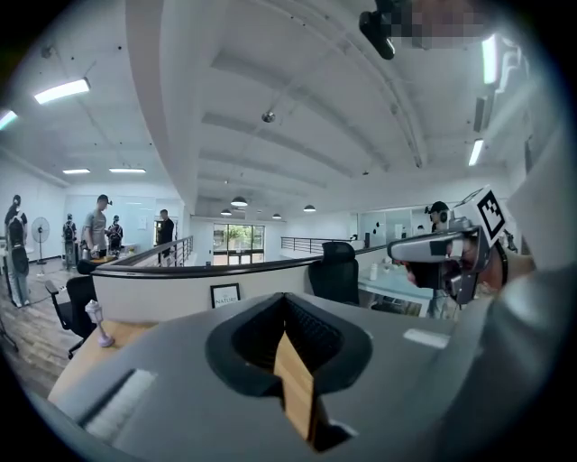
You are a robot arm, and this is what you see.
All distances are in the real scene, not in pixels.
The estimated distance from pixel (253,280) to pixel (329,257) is 24 inches.
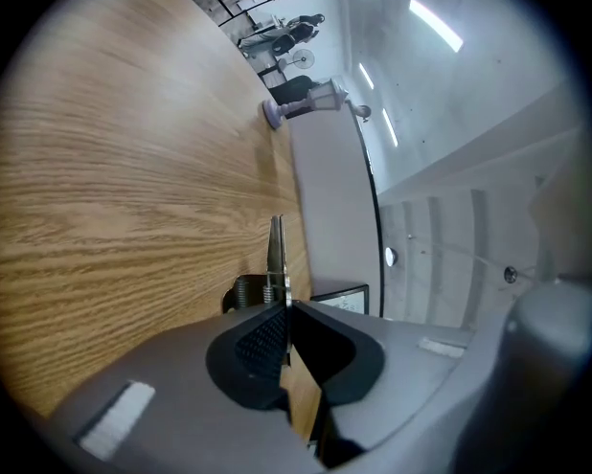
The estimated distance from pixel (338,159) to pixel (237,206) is 16 inches.
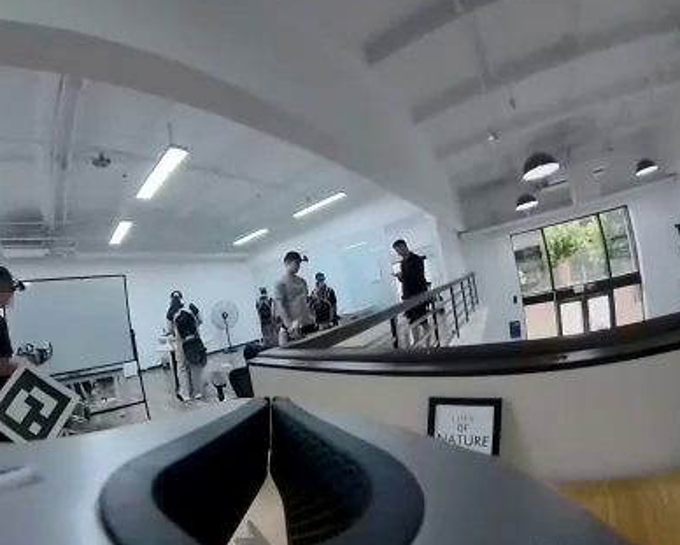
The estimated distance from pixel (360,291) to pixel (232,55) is 194 inches.
